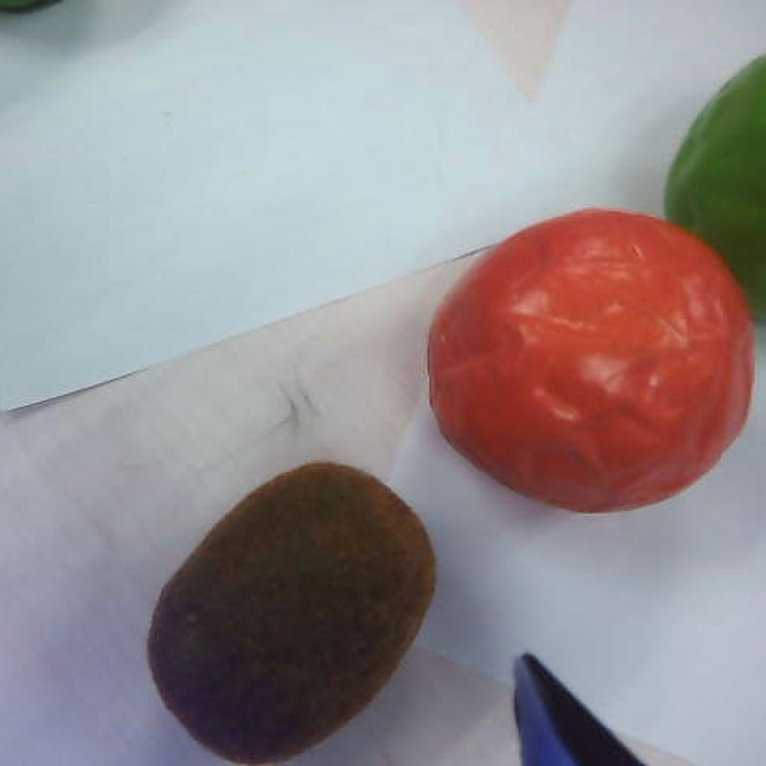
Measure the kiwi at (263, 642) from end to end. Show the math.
True size: about 6.8 cm
Endpoints: (183, 723), (403, 503)
Apparent size = sqrt((403 - 183)^2 + (723 - 503)^2) = 311 px
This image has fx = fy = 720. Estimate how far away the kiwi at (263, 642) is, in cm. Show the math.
Depth = focal length * true size / apparent size = 720 * 6.8 / 311 = 15.7 cm
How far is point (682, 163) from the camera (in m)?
0.215
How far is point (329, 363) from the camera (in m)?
0.227
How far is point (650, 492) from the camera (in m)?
0.163
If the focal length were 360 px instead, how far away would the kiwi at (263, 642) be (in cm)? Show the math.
Depth = focal length * true size / apparent size = 360 * 6.8 / 311 = 7.9 cm
